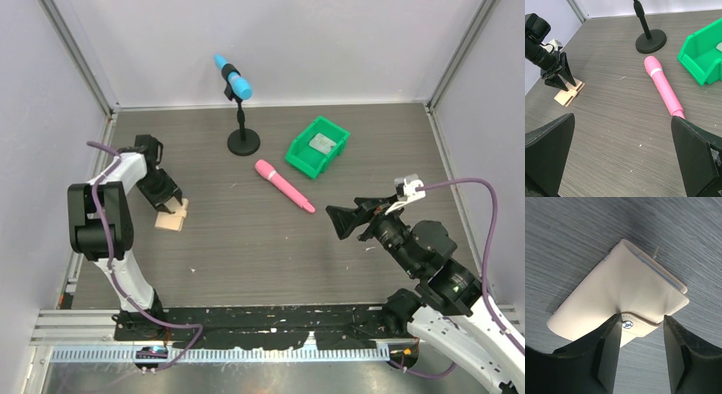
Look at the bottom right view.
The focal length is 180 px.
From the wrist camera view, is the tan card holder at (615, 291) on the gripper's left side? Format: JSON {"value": true}
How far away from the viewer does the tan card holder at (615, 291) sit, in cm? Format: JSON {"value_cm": 13.6}
